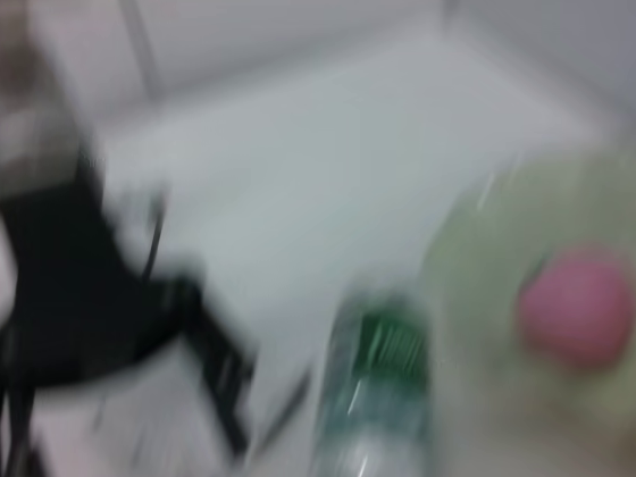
From where the camera is, is the surface at (x=102, y=415) the more distant one compared to the surface at (x=316, y=14)?
No.
depth check: the surface at (x=125, y=108) vs the surface at (x=435, y=378), which is farther
surface at (x=125, y=108)
What distance separates the bottle from the camera in centimetres? Just the number.
33.8
